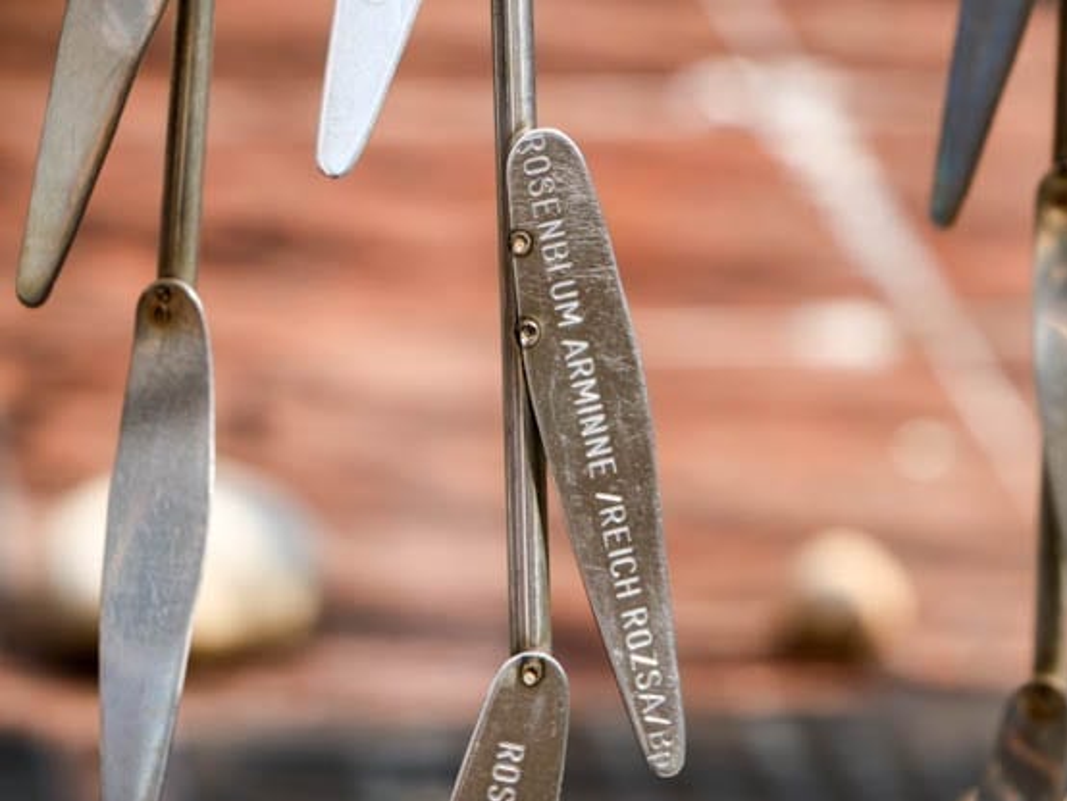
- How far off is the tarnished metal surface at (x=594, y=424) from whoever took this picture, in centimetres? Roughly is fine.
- Roughly 67 centimeters.
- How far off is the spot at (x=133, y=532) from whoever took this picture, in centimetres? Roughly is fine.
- Roughly 68 centimeters.
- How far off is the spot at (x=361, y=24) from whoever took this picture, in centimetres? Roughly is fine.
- Roughly 66 centimeters.
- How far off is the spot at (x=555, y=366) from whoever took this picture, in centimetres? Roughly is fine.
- Roughly 67 centimeters.
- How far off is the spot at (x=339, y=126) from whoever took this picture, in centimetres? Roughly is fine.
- Roughly 65 centimeters.
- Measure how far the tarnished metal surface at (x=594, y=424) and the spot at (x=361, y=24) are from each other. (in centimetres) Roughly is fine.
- Roughly 8 centimeters.
